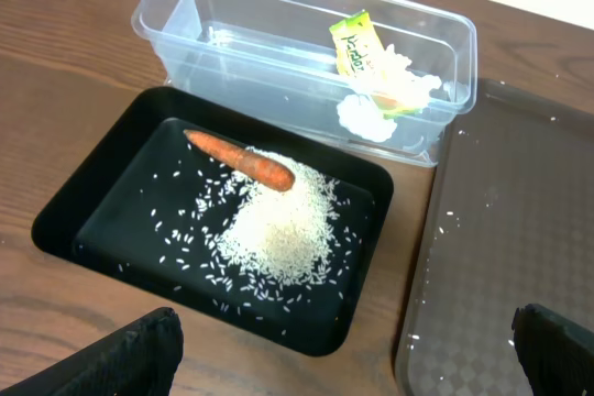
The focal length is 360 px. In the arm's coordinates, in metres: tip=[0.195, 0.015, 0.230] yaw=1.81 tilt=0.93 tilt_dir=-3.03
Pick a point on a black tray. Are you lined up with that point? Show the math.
Black tray: pixel (95, 230)
Where the gripper would land if it went straight down: (298, 360)
Offset right in the image ≈ -0.195 m
Offset up in the image ≈ 0.106 m
Image right, in the arm's axes = (cos(yaw), sin(yaw)) = (cos(1.81), sin(1.81)) = (-0.237, 0.972)
Image up, in the arm's axes = (-sin(yaw), cos(yaw)) = (-0.972, -0.237)
Move = offset right × image right + offset up × image up = -0.195 × (-0.237, 0.972) + 0.106 × (-0.972, -0.237) = (-0.057, -0.215) m
Target = tip + move = (0.195, 0.015) + (-0.057, -0.215) = (0.138, -0.200) m
Length of the move = √((-0.057)² + (-0.215)²) = 0.222 m
Lined up (within 0.02 m)? 0.222 ≥ 0.02, so no
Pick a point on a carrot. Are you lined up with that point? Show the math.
Carrot: pixel (246, 161)
Where the gripper would land if it went straight down: (298, 360)
Offset right in the image ≈ -0.064 m
Offset up in the image ≈ 0.178 m
Image right, in the arm's axes = (cos(yaw), sin(yaw)) = (cos(1.81), sin(1.81)) = (-0.237, 0.972)
Image up, in the arm's axes = (-sin(yaw), cos(yaw)) = (-0.972, -0.237)
Move = offset right × image right + offset up × image up = -0.064 × (-0.237, 0.972) + 0.178 × (-0.972, -0.237) = (-0.158, -0.104) m
Target = tip + move = (0.195, 0.015) + (-0.158, -0.104) = (0.037, -0.089) m
Length of the move = √((-0.158)² + (-0.104)²) = 0.189 m
Lined up (within 0.02 m)? 0.189 ≥ 0.02, so no
